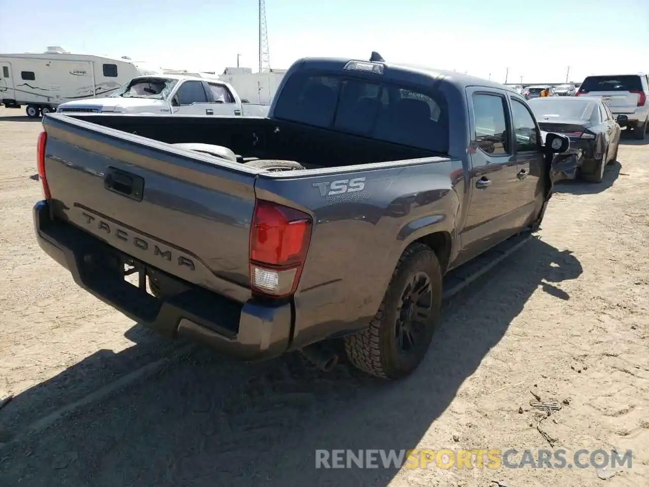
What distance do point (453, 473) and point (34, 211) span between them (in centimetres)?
280

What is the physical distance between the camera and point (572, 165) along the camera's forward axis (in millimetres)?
5238

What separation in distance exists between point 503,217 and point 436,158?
1.60 metres

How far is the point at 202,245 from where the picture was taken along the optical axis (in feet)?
7.62

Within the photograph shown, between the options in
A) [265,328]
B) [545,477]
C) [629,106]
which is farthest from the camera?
[629,106]

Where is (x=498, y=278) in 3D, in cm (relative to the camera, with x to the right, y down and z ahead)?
(179, 36, 520)

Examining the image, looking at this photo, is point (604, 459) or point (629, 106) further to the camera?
point (629, 106)

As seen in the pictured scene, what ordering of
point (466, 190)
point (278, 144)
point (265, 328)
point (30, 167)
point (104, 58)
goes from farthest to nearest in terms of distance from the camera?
point (104, 58)
point (30, 167)
point (278, 144)
point (466, 190)
point (265, 328)

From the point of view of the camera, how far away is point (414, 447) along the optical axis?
276cm

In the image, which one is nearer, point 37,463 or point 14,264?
point 37,463

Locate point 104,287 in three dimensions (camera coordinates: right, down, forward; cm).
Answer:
(-121, 24, 277)

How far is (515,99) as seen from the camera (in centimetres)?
466

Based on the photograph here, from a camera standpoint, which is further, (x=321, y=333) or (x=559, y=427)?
(x=559, y=427)

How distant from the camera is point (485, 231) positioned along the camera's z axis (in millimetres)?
4238

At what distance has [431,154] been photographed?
3650 millimetres

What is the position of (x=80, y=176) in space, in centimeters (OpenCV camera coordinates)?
(-135, -37, 280)

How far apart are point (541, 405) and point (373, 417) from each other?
3.57 ft

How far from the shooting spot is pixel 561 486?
2551 millimetres

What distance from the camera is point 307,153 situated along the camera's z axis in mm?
4434

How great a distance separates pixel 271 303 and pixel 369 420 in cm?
118

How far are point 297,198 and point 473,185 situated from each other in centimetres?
194

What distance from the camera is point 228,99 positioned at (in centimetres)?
1371

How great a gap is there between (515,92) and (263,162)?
255 cm
